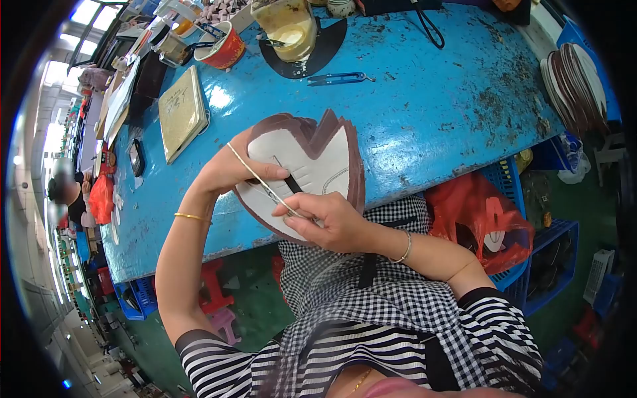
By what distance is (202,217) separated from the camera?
0.817 ft

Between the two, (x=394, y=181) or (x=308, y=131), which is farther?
(x=394, y=181)

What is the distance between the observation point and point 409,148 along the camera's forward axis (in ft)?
0.994

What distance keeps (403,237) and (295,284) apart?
310 mm

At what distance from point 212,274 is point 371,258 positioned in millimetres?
1307

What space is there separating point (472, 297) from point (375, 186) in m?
0.231

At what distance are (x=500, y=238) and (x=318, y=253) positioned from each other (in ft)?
1.933

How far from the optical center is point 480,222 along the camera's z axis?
40.0 cm

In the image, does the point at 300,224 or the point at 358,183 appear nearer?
the point at 300,224

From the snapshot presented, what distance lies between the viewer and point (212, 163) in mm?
235

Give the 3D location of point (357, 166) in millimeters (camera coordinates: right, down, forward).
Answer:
(56, -57, 309)

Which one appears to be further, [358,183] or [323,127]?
[358,183]

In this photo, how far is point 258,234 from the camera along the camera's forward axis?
379mm

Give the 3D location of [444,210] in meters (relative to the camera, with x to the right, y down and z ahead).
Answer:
(0.294, 0.016, 0.422)

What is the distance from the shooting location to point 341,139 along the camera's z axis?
25.7 cm

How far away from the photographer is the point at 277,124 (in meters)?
0.225

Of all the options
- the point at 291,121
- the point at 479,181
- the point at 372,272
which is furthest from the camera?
the point at 479,181

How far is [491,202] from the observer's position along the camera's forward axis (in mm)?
475

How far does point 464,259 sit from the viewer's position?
27.5cm

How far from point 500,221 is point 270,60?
0.767 meters

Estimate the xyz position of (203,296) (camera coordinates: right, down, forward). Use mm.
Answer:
(-1046, 822, 1457)

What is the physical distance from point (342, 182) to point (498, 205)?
57.3 cm

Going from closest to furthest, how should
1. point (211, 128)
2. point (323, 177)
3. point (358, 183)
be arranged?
1. point (323, 177)
2. point (358, 183)
3. point (211, 128)
